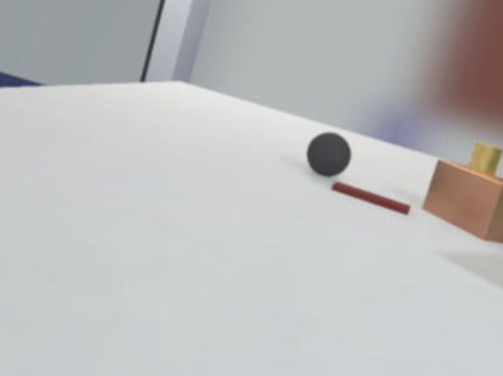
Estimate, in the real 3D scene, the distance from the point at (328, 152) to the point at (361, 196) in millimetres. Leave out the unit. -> 90
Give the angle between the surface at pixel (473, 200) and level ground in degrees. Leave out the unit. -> 90
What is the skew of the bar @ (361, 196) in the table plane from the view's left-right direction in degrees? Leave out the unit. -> 19
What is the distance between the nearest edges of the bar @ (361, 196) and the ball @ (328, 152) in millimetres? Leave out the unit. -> 35
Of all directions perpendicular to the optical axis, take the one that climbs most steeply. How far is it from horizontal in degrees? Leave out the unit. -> 78
